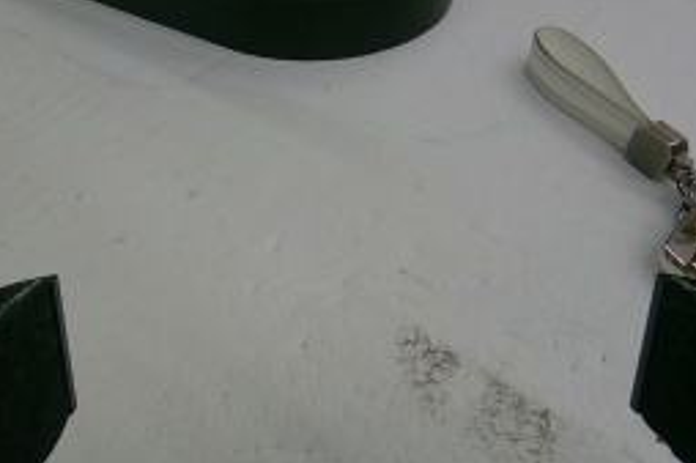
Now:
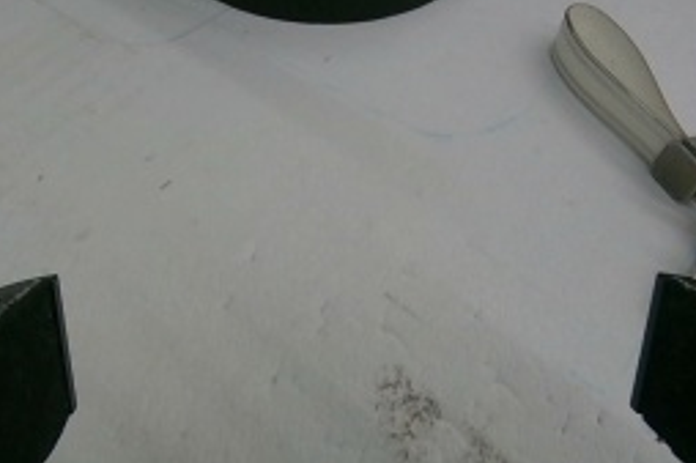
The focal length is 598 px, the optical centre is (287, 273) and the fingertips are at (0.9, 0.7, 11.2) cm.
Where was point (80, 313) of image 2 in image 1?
[121, 301]
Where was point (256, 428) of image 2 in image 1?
[291, 385]
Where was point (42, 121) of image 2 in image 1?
[78, 151]
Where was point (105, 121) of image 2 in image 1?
[134, 148]
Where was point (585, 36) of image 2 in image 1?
[553, 51]
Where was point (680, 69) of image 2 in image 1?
[641, 76]
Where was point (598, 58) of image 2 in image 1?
[566, 66]
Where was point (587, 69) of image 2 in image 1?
[558, 77]
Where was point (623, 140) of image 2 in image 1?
[597, 134]
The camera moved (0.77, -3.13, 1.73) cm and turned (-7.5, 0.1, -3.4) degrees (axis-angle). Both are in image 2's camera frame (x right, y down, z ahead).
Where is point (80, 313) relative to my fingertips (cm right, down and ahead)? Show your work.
Match in image 1: (121, 301)
Lens distortion: small
Corrected for the turn = (121, 301) rotated by (7.5, -0.1, 3.4) degrees = (120, 213)
Shift in y = 213 − 313 = -100 px
Pixels from centre = 213 − 273 = -60 px
Depth = (focal length × move down − pixels from centre × move ahead) / shift = (598 × (-3.13) − (-60) × 1.73) / (-100) = (-1871.74 − (-103.8)) / (-100) = -1767.94 / (-100) = 17.7 cm
Right of the camera = (x − centre x) × depth / focal length = (80 − 287) × 17.7 / 598 = -6.1 cm
Down from the camera = (y − centre y) × depth / focal length = (313 − 273) × 17.7 / 598 = 1.2 cm
Offset = (right, down, depth) − fingertips = (-6.1, 1.2, 17.7) − (0.9, 0.7, 11.2) = (-7.0, 0.5, 6.5) cm
Between the fingers? no
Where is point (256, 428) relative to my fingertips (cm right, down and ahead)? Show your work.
Match in image 1: (291, 385)
Lens distortion: small
Corrected for the turn = (291, 385) rotated by (7.5, -0.1, 3.4) degrees = (286, 306)
Shift in y = 306 − 428 = -122 px
Pixels from centre = 306 − 273 = 33 px
Depth = (focal length × move down − pixels from centre × move ahead) / shift = (598 × (-3.13) − 33 × 1.73) / (-122) = (-1871.74 − 57.09) / (-122) = -1928.83 / (-122) = 15.8 cm
Right of the camera = (x − centre x) × depth / focal length = (256 − 287) × 15.8 / 598 = -0.8 cm
Down from the camera = (y − centre y) × depth / focal length = (428 − 273) × 15.8 / 598 = 4.1 cm
Offset = (right, down, depth) − fingertips = (-0.8, 4.1, 15.8) − (0.9, 0.7, 11.2) = (-1.7, 3.4, 4.6) cm
Between the fingers? no
